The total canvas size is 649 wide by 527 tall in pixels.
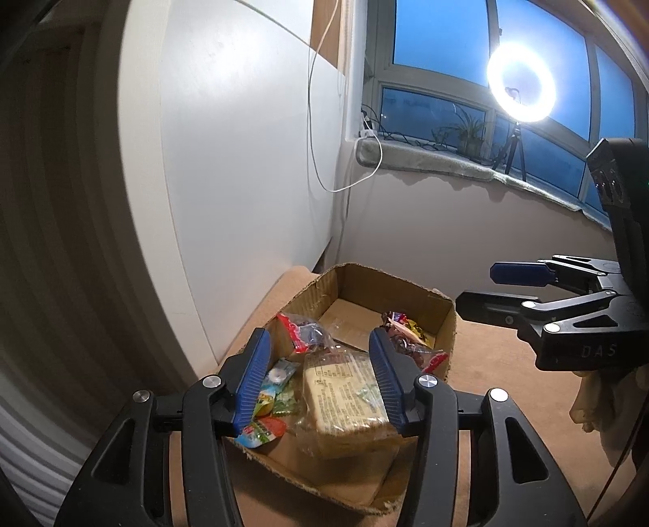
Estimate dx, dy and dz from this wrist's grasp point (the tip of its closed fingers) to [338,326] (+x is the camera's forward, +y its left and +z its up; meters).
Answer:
(0.182, -0.024, -0.037)

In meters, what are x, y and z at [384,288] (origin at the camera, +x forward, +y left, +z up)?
(0.325, -0.086, -0.025)

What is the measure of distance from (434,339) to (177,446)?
33.1 centimetres

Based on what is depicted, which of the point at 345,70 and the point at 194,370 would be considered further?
the point at 345,70

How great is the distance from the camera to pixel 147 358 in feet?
0.855

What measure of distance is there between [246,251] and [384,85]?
1.347 meters

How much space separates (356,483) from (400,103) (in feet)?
4.994

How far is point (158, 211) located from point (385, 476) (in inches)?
11.07

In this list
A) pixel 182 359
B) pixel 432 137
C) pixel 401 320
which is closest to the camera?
pixel 182 359

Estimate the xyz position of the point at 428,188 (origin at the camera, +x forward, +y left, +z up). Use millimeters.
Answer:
(659, -318, 240)

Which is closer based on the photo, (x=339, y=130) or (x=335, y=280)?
(x=335, y=280)

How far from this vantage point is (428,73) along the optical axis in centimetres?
95.3

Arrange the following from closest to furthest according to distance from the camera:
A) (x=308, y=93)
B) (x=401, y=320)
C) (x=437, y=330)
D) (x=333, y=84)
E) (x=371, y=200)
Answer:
(x=401, y=320) < (x=437, y=330) < (x=308, y=93) < (x=333, y=84) < (x=371, y=200)

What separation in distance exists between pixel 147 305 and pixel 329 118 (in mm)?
527

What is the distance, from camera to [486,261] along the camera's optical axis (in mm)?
704

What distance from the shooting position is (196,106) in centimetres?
15.3

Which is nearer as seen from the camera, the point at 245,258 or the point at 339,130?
the point at 245,258

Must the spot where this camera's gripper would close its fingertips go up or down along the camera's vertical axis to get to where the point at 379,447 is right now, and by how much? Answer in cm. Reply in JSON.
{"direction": "down", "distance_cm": 9.0}

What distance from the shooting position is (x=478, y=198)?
61.7cm

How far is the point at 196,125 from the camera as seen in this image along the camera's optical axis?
0.160 m

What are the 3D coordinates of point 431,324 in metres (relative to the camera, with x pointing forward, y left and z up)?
(0.305, -0.149, -0.073)

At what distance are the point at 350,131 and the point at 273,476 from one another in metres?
0.826

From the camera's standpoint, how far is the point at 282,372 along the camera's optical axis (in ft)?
0.784

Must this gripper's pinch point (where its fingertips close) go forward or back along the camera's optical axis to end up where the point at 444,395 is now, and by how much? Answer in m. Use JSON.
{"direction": "back", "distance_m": 0.066}

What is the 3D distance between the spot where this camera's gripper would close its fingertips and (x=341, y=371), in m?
0.088

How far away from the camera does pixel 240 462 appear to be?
165 mm

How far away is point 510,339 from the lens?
0.979 feet
